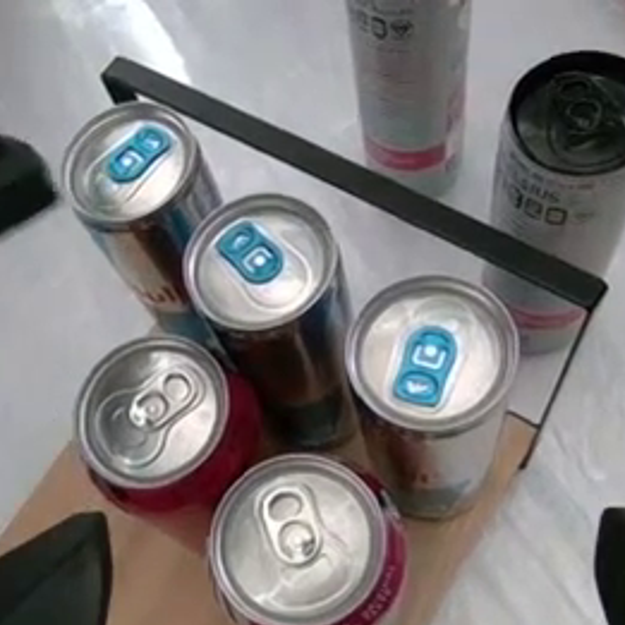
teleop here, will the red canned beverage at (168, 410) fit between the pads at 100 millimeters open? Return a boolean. True
